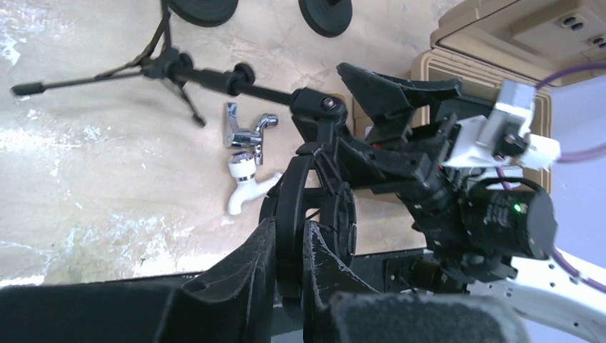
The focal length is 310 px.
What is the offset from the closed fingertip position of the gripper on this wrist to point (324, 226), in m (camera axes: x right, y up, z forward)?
(0.016, -0.003, 0.011)

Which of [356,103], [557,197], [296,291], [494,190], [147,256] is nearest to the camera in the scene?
[296,291]

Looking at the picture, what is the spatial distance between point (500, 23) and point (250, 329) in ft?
1.695

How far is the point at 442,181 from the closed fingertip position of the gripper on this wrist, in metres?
0.186

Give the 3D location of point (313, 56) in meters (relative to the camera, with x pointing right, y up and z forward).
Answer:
(0.010, 0.204, 0.534)

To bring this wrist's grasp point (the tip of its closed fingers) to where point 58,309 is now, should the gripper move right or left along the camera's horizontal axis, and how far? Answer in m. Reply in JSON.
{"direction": "left", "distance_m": 0.018}

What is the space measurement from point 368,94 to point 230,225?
27.4cm

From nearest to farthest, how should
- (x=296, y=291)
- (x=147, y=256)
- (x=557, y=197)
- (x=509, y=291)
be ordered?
(x=296, y=291) < (x=509, y=291) < (x=147, y=256) < (x=557, y=197)

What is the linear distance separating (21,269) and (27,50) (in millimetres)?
238

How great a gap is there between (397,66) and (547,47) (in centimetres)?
25.4

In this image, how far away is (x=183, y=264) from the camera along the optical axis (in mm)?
421

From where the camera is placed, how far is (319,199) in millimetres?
166

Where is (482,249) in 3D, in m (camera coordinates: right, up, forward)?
(0.166, -0.072, 0.289)

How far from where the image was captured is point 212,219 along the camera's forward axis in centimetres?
44.2

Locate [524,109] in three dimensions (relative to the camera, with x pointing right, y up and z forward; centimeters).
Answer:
(15.2, 4.5, 21.4)

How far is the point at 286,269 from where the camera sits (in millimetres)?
128

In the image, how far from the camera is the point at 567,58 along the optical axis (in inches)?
21.58

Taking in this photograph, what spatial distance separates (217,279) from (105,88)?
1.279 ft

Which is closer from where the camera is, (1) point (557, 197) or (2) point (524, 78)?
(2) point (524, 78)

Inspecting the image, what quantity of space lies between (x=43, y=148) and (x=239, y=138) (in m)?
0.221

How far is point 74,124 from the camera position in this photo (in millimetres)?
353

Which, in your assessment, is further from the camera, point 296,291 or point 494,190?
point 494,190

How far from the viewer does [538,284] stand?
0.318m

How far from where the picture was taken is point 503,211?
25.6 cm

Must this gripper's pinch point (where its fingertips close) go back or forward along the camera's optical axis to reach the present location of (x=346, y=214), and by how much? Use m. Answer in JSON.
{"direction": "forward", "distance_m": 0.035}

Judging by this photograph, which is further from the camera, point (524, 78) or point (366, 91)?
point (524, 78)

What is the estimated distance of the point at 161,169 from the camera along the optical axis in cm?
40.4
